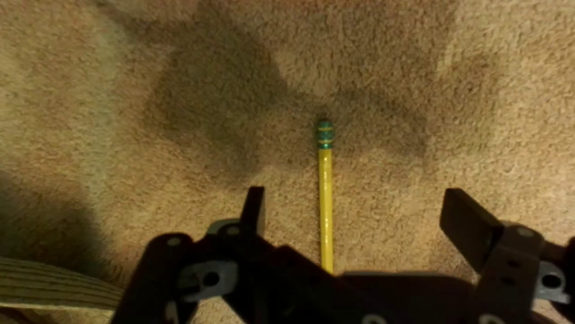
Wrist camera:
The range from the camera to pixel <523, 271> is 9 centimetres.
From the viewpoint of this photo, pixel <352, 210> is 19 centimetres away.
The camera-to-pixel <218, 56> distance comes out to 16 centimetres.
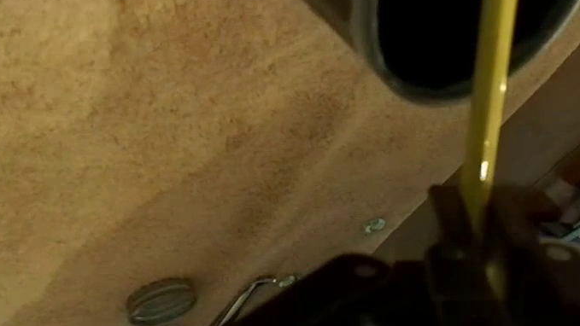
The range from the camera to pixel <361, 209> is 42 centimetres.
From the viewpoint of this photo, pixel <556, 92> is 43 centimetres away.
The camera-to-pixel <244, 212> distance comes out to 37 centimetres.
